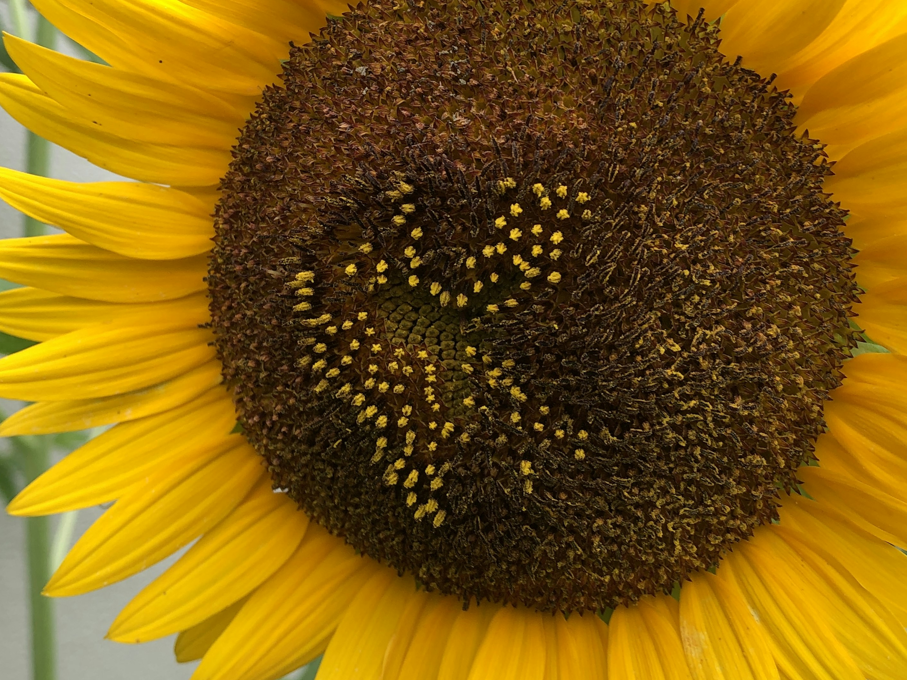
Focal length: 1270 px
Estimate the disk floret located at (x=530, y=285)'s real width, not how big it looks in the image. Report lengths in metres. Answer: 0.146
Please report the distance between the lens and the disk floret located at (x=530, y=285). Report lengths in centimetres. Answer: 27.9
